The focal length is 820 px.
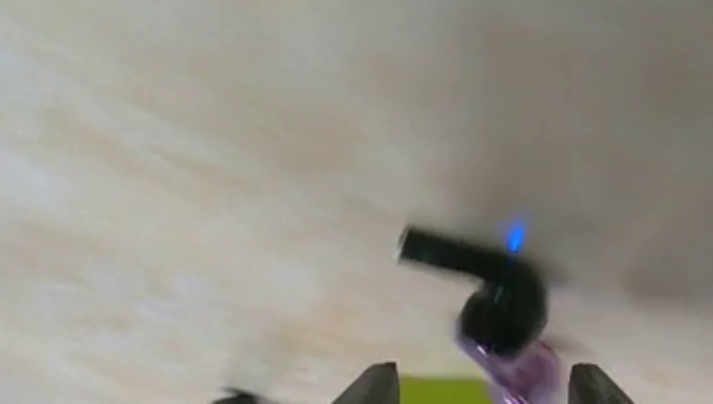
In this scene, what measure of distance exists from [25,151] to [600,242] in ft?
0.369

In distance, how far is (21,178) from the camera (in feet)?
0.614

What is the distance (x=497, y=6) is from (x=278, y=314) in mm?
138

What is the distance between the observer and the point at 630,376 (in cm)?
18.4

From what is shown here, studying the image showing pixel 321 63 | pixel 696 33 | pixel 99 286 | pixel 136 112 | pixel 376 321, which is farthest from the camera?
pixel 99 286

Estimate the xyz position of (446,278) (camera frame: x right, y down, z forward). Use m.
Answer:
(0.019, 0.016, 0.168)

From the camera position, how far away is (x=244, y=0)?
0.110m

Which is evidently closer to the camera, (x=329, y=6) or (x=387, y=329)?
(x=329, y=6)

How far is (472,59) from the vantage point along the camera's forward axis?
105 millimetres

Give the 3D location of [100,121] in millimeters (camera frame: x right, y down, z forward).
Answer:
(-43, -13, 153)

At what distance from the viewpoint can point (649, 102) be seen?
0.101 meters

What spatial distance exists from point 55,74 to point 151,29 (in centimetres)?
2.8

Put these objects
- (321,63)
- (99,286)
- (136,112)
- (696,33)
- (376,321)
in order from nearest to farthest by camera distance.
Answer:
(696,33) < (321,63) < (136,112) < (376,321) < (99,286)

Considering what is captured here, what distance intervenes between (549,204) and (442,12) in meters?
0.043

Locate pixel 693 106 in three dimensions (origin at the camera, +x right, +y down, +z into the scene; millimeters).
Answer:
(42, -12, 98)

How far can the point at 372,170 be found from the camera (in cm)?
13.8

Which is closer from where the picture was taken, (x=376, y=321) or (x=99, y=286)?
(x=376, y=321)

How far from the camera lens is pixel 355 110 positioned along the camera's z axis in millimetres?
124

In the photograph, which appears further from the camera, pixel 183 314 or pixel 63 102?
pixel 183 314

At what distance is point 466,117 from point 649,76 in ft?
0.093

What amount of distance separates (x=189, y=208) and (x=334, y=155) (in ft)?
0.157

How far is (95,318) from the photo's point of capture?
0.272 metres

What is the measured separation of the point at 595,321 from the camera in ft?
0.539
